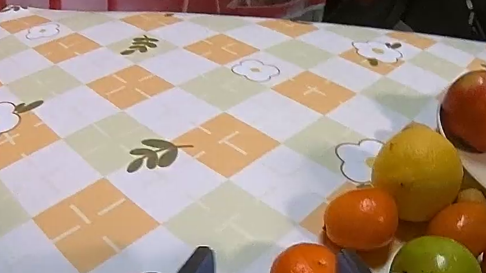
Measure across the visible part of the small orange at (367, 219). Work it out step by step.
Actual span ≈ 4.1 cm
Opposite edges: (324, 219), (398, 219)
Apparent span = 398 − 324 = 74 px
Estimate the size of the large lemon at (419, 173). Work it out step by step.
Actual span ≈ 5.1 cm
Opposite edges: (391, 138), (445, 206)
Apparent span = √((445 − 391)² + (206 − 138)²) = 87 px
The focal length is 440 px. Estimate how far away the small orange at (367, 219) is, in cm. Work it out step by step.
Depth = focal length × actual span ÷ apparent span = 440 × 4.1 ÷ 74 = 24.4 cm
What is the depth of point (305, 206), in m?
0.263
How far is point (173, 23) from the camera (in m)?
0.458
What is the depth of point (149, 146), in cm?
28.9
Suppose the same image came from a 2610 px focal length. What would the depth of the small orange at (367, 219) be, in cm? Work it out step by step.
Depth = focal length × actual span ÷ apparent span = 2610 × 4.1 ÷ 74 = 144.6 cm
